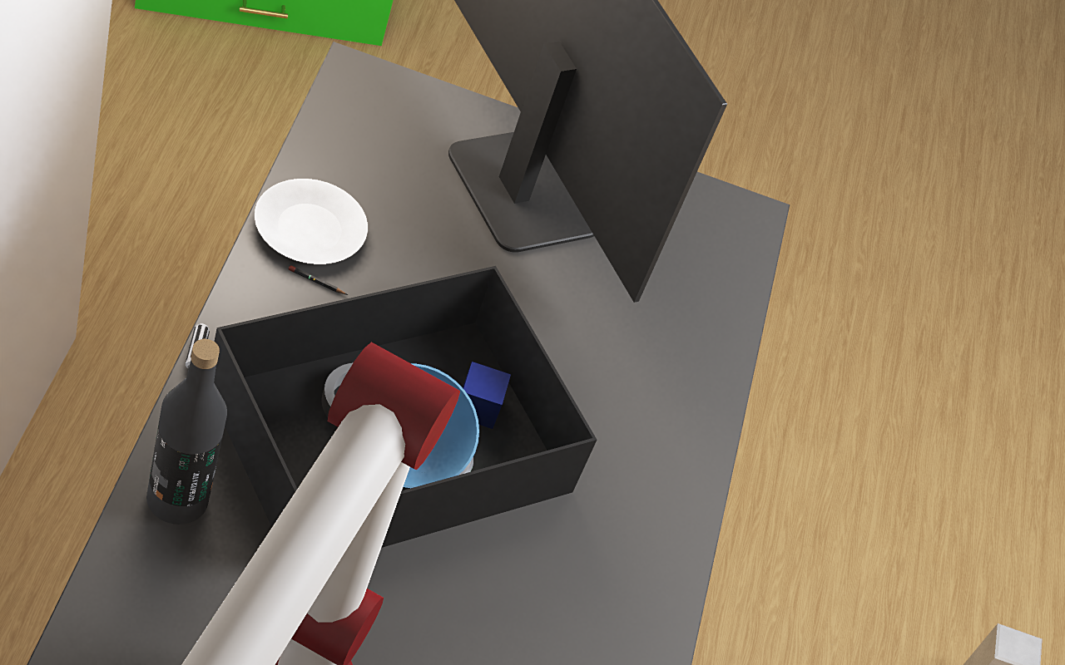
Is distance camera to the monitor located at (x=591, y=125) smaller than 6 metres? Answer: Yes.
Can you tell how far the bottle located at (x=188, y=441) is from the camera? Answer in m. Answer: 2.24 metres.
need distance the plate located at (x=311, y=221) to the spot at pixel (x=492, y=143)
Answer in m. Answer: 0.33 metres.
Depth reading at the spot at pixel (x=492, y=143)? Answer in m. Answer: 2.91 metres.
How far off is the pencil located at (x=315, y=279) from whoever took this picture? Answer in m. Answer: 2.66 metres.
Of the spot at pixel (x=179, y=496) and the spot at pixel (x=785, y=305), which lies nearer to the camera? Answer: The spot at pixel (x=179, y=496).
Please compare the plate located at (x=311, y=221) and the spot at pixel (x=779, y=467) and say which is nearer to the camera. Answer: The plate located at (x=311, y=221).
